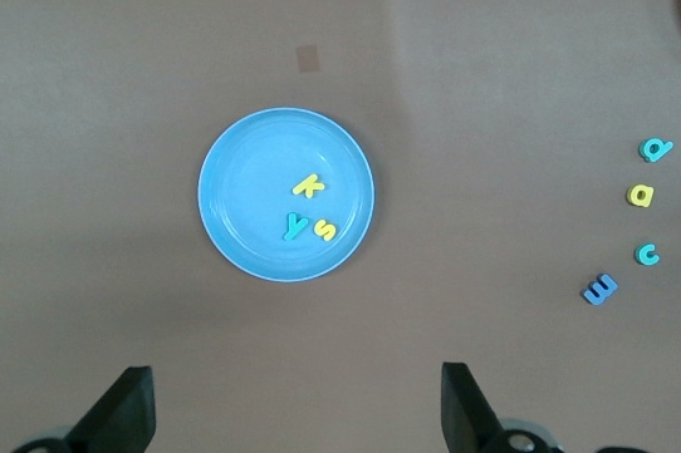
**Does the width of the blue plate exceed 10 cm?
A. Yes B. No**
A

**Estimate the distance between the camera and the blue plate.
A. 143.8 cm B. 229.3 cm C. 90.2 cm D. 56.6 cm**
D

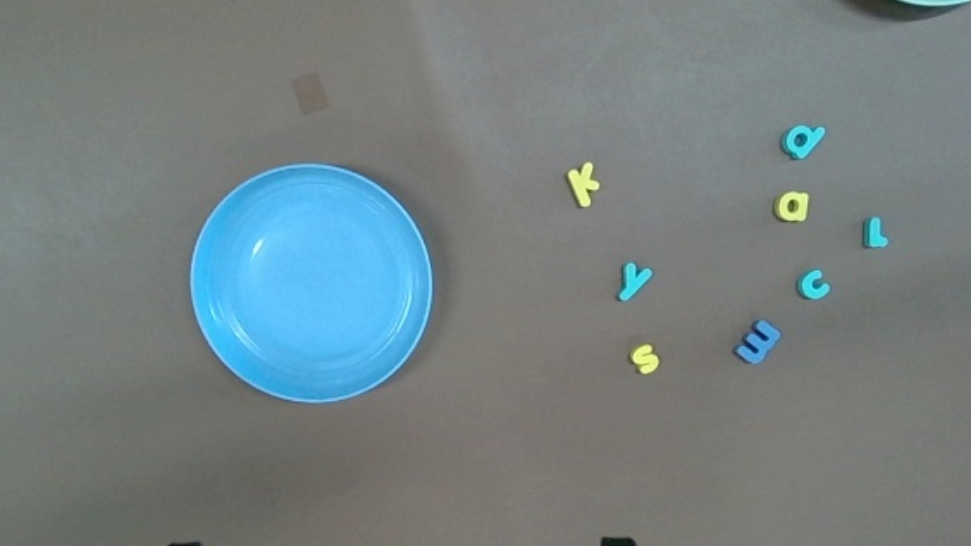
**Estimate the distance between the camera and the blue plate.
A. 32.7 cm B. 98.0 cm C. 56.6 cm**
C

